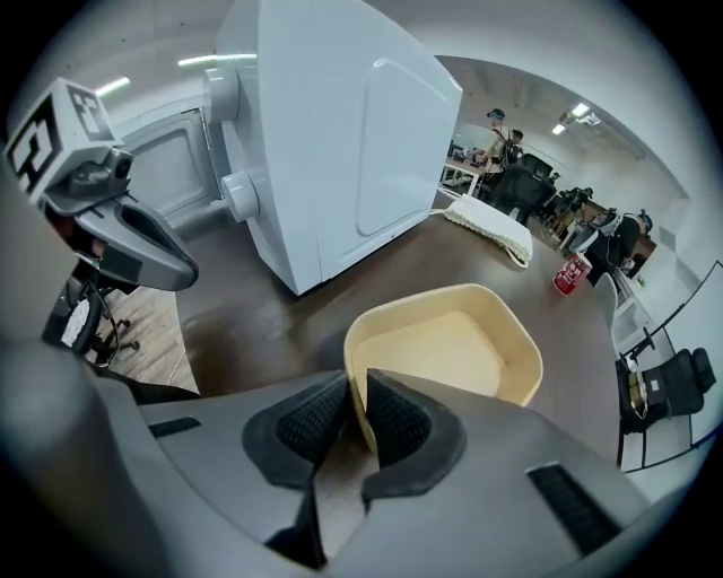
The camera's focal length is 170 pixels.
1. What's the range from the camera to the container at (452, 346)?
Around 5.8 inches.
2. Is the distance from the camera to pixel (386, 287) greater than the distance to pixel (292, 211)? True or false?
true
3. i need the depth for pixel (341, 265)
Depth: 7.5 inches.
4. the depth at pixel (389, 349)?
Looks like 5.7 inches.
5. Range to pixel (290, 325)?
It's about 6.3 inches away.
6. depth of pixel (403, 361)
Somewhere near 5.5 inches.
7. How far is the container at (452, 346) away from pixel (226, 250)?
My estimate is 13.4 inches.
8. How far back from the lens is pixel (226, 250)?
Somewhere near 9.3 inches.
